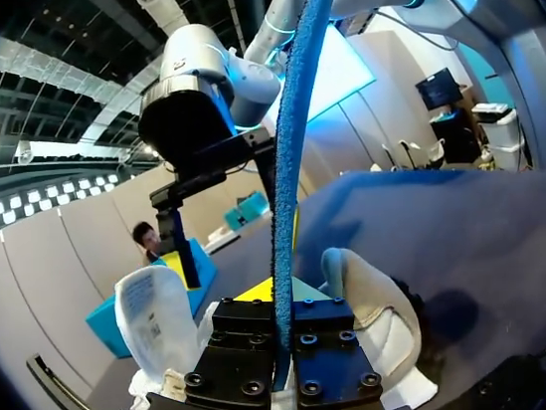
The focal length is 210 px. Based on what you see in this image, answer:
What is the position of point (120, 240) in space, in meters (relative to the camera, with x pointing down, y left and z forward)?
(0.405, 1.701, 1.879)

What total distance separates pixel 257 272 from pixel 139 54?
4977mm

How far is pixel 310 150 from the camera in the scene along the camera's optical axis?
212.5 centimetres

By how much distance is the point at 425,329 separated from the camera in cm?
11.9

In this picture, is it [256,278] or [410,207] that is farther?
[256,278]

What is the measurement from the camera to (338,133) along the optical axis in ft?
6.569

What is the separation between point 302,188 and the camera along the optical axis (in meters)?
2.253

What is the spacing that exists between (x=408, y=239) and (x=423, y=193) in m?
0.137

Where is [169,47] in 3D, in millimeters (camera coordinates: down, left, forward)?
(-225, 154, 213)

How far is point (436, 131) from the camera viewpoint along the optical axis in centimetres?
175.0

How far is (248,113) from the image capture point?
12.71 inches

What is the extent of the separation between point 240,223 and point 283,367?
1649 mm

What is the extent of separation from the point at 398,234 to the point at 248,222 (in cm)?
146.5

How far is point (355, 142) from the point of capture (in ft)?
6.511

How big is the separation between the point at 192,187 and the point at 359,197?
463mm

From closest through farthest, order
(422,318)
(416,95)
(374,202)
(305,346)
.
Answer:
1. (305,346)
2. (422,318)
3. (374,202)
4. (416,95)

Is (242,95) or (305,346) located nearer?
(305,346)

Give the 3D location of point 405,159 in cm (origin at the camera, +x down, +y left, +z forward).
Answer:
(-41.4, -122.4, 164.5)

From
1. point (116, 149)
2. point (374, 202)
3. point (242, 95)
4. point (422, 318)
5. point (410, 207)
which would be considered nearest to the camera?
point (422, 318)

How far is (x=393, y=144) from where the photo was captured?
1925mm

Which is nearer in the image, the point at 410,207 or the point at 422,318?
the point at 422,318

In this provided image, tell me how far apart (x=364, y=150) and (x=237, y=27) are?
14.842 ft

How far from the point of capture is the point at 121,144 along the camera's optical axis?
5272 millimetres
